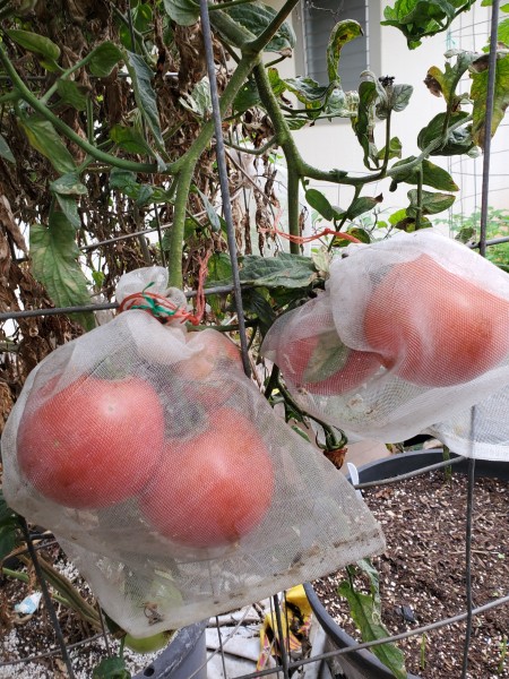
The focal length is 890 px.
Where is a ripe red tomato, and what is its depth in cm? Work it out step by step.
Position in the image: (92, 440)
Edge pixels: (19, 465), (163, 415)
Size in pixels = sqrt((163 - 19)^2 + (465 - 415)^2) = 152 px
Physical size ≈ 8.0 cm
Depth = focal length * physical size / size in pixels = 890 * 8.0 / 152 = 46.8 cm
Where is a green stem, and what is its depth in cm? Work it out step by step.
Position in the image: (190, 166)
Edge pixels: (170, 284), (244, 56)
Size in pixels = sqrt((244 - 170)^2 + (284 - 56)^2) = 240 px
Physical size ≈ 15.2 cm
Depth = focal length * physical size / size in pixels = 890 * 15.2 / 240 = 56.4 cm
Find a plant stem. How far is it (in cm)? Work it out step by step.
Position in the image: (287, 149)
Edge pixels: (260, 63), (299, 251)
Size in pixels = sqrt((299 - 260)^2 + (251 - 63)^2) = 192 px
Physical size ≈ 13.1 cm
Depth = focal length * physical size / size in pixels = 890 * 13.1 / 192 = 60.7 cm
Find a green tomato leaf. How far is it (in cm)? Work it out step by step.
Position in the image: (60, 265)
Edge pixels: (50, 214), (87, 329)
Size in pixels = sqrt((87 - 50)^2 + (329 - 214)^2) = 121 px
Physical size ≈ 7.8 cm
Depth = focal length * physical size / size in pixels = 890 * 7.8 / 121 = 57.4 cm
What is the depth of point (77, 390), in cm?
47.6
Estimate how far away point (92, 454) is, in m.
0.463
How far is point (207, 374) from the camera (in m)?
0.505
